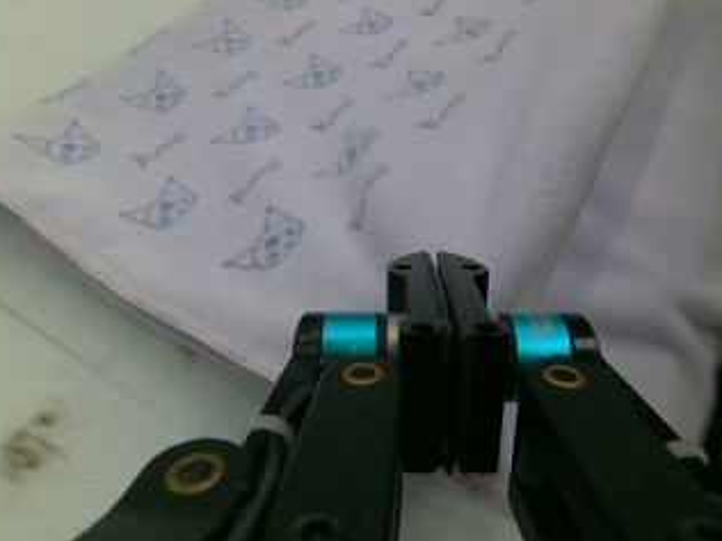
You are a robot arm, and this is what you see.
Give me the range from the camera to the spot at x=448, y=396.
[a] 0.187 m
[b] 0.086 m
b

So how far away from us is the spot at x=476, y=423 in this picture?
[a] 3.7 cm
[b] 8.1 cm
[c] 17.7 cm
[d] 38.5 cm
b

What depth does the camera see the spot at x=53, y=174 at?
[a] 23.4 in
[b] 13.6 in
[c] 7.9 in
c

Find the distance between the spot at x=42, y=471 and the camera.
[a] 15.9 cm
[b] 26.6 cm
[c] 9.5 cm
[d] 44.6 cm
a

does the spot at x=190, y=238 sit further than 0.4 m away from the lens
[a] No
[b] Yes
a

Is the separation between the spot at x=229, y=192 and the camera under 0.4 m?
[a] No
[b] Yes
b

